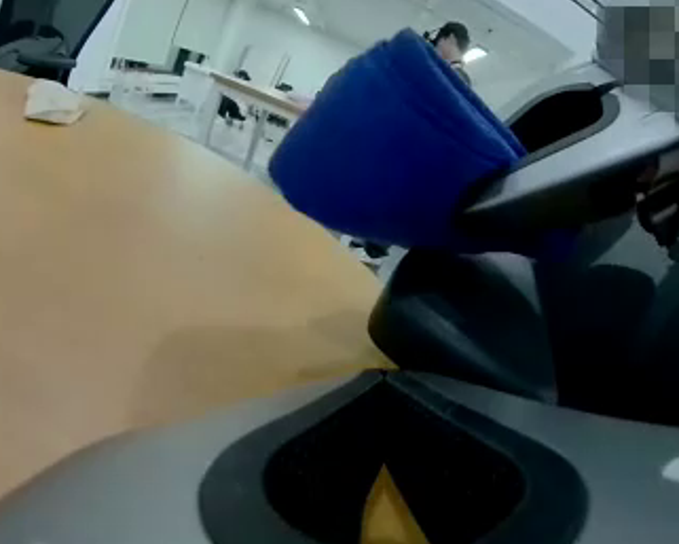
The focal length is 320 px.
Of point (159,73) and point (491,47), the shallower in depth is point (491,47).
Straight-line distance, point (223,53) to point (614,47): 649 cm.
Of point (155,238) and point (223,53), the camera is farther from point (223,53).
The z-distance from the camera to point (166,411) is 13 cm.
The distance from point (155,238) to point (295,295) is 11 cm.
